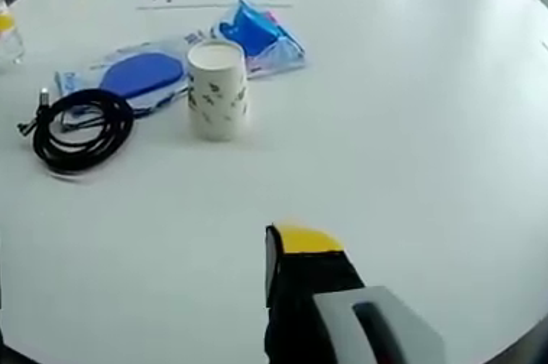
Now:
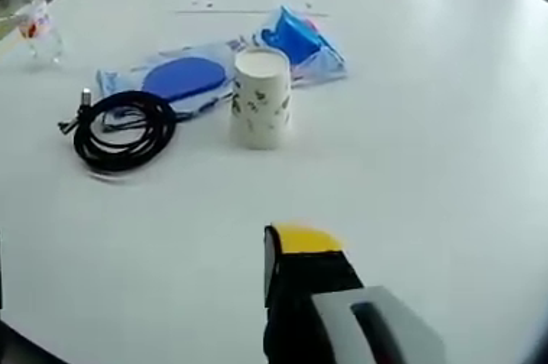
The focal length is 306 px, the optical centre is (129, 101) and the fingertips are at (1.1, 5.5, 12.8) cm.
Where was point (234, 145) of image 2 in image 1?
[193, 138]
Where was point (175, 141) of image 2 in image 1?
[133, 137]
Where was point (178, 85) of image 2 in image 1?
[136, 82]
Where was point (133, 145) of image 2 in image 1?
[91, 143]
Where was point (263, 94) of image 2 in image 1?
[218, 86]
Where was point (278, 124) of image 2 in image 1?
[235, 116]
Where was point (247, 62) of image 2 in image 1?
[201, 56]
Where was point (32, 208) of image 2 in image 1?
out of view
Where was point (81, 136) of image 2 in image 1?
[40, 137]
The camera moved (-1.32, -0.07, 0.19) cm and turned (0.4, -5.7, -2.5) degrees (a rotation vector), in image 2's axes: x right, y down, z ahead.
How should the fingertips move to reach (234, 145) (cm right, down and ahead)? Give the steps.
In image 1: (193, 138)
Lens distortion: too large to triangulate
Depth by eye ≈ 29.0 cm
Right of the camera ≈ 10.5 cm
Down from the camera ≈ 4.3 cm
Offset = (right, down, depth) - fingertips = (10.5, 4.3, 29.0) - (1.1, 5.5, 12.8) = (9.4, -1.2, 16.2) cm
Is that point where the fingertips would close? no
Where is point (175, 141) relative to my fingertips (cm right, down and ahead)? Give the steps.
In image 1: (133, 137)
Lens distortion: small
Corrected for the turn = (133, 137) rotated by (-0.4, 5.7, 2.5) degrees = (162, 140)
Shift in x = 162 - 175 = -13 px
Pixels from centre = 162 - 129 = 33 px
Depth = (focal length · move right - pixels from centre · move ahead) / shift = (306 · (-1.32) - 33 · 0.19) / (-13) = (-403.92 - 6.27) / (-13) = -410.19 / (-13) = 31.6 cm
Right of the camera = (x - centre x) · depth / focal length = (175 - 129) · 31.6 / 306 = 4.8 cm
Down from the camera = (y - centre y) · depth / focal length = (141 - 101) · 31.6 / 306 = 4.1 cm
Offset = (right, down, depth) - fingertips = (4.8, 4.1, 31.6) - (1.1, 5.5, 12.8) = (3.7, -1.4, 18.8) cm
Is that point where the fingertips would close? no
